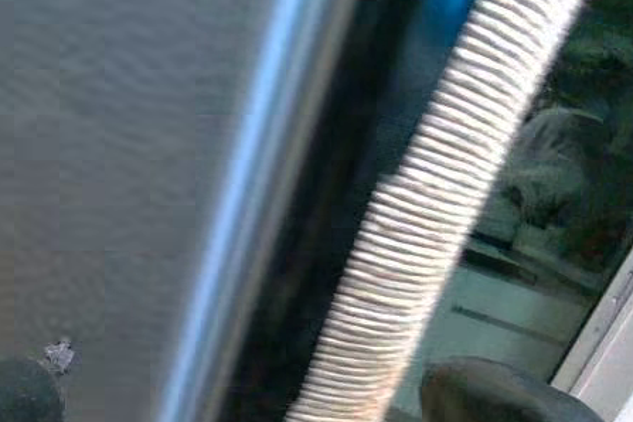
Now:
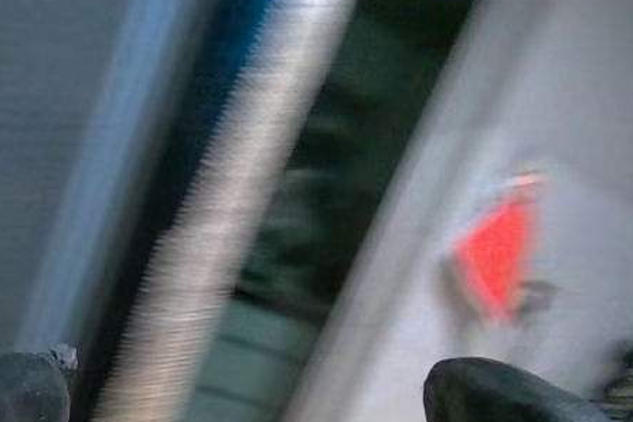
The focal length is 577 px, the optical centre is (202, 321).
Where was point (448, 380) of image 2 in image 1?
on the gripper
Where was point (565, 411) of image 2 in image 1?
on the gripper
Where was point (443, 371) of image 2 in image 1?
on the gripper
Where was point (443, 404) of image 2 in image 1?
on the gripper
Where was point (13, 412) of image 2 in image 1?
on the gripper
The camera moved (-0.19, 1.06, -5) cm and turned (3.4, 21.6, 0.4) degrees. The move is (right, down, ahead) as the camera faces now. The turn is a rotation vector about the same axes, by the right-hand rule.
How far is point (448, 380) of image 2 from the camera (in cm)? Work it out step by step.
In image 1: it moves with the camera, so can't triangulate
Estimated depth ≈ 9.4 cm
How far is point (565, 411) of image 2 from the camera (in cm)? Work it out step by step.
In image 1: it moves with the camera, so can't triangulate
Estimated depth ≈ 7.2 cm
